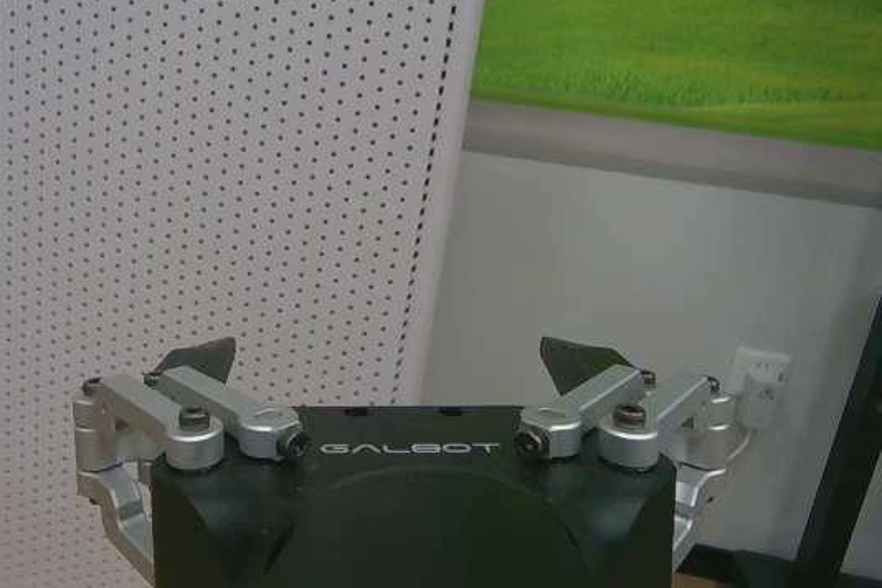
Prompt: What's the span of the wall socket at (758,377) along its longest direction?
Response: It's 0.125 metres long.

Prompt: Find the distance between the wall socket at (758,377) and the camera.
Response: Somewhere near 1.047 metres.

